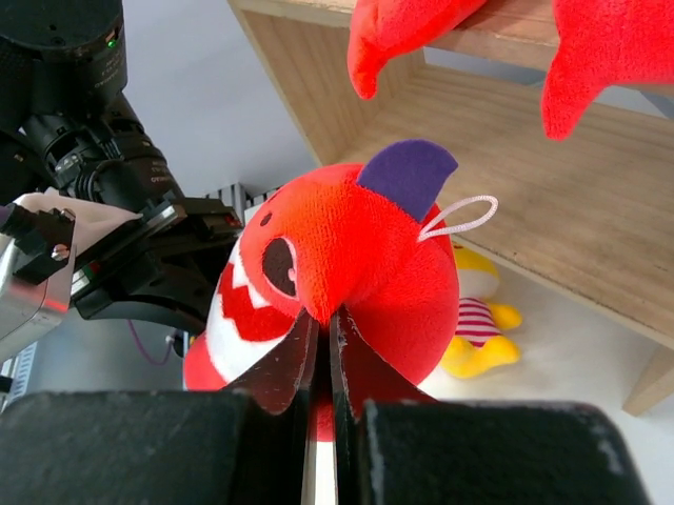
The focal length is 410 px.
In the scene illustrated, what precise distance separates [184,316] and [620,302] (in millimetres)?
314

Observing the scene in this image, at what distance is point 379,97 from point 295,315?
16.32 inches

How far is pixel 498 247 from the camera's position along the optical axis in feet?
1.21

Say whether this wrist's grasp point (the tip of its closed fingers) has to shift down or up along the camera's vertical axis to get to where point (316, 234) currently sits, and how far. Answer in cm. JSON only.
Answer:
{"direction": "up", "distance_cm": 2.8}

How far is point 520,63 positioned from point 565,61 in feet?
0.20

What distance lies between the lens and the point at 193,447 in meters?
0.03

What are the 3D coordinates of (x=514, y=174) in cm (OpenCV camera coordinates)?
(17.3, -8.0, 40.0)

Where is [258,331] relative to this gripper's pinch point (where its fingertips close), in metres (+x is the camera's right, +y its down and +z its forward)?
(-0.026, 0.009, 0.008)

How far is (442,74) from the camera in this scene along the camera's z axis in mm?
503

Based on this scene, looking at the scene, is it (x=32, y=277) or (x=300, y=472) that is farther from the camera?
(x=32, y=277)

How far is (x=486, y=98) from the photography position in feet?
1.51

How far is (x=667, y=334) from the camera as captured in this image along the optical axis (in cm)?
29.2

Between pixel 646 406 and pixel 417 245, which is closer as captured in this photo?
pixel 417 245

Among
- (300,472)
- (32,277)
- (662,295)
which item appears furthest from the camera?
(662,295)

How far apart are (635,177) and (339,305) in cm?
35.2

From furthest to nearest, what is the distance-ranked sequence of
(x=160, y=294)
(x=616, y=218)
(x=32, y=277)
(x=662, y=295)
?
(x=616, y=218)
(x=662, y=295)
(x=160, y=294)
(x=32, y=277)

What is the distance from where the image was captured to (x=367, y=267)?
143 mm

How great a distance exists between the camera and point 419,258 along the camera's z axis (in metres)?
0.15

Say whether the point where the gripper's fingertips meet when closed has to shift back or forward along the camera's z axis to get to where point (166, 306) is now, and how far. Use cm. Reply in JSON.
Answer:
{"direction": "forward", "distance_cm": 7.5}

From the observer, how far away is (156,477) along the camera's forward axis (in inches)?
1.18

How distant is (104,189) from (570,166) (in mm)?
384

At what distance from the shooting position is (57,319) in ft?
0.48

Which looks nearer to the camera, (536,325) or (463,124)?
(463,124)

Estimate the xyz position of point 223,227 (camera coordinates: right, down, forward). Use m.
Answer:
(-0.068, -0.017, 0.248)

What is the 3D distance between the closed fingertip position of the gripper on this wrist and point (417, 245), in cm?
4.2

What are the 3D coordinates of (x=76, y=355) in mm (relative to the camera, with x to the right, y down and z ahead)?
(-464, 176, 726)

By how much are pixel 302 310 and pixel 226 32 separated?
0.62 metres
